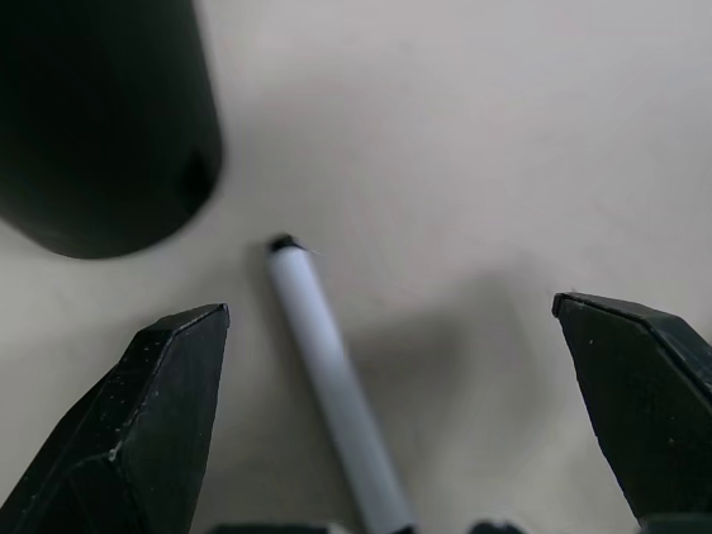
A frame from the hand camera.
depth at point (373,255):
0.13 m
the shorter marker at (335,392) camera distance:
0.12 m
point (451,462) z-depth:
0.11 m
deeper of point (224,222) and point (490,500):
point (224,222)
range to point (345,475):
0.11 m
camera-to-point (468,406) distance:
0.12 m
depth reading for point (156,254):
0.13 m
